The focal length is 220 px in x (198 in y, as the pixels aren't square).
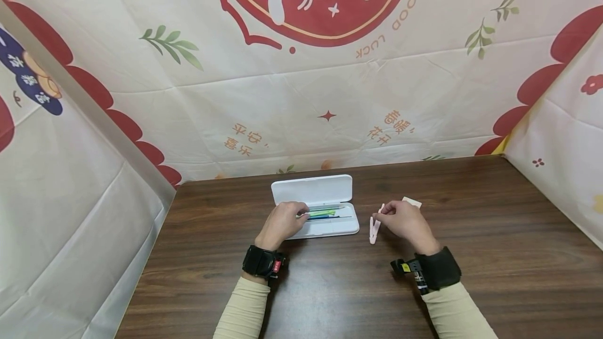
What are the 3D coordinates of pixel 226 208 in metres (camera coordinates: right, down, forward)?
(-0.190, 0.124, 0.641)

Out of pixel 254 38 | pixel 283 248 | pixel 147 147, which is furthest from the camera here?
pixel 147 147

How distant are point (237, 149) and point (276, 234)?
0.287 metres

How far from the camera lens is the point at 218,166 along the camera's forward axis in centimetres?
67.8

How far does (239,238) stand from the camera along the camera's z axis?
0.569 metres

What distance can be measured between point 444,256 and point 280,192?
0.359 m

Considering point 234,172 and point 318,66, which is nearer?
point 318,66

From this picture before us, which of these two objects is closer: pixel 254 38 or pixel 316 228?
pixel 254 38

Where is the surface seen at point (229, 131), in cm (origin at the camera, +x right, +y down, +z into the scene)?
(-15.6, -10.4, 55.6)

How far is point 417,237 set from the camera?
1.282 feet

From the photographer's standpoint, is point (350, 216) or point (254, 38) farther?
point (350, 216)

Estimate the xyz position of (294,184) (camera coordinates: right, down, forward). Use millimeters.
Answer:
(5, 43, 565)

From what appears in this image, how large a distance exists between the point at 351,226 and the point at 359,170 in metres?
0.217

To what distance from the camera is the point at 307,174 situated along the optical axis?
0.723m

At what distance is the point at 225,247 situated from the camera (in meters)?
0.554

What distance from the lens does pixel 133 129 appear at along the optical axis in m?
0.558

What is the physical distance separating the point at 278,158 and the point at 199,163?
0.769 feet

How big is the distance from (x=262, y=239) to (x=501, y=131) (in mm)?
697

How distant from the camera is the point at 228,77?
0.445 meters

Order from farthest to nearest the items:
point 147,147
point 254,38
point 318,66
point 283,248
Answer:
point 147,147 > point 283,248 > point 318,66 > point 254,38

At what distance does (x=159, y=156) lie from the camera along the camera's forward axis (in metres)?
0.647

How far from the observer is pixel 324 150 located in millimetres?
629

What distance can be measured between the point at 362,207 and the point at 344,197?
0.059 m
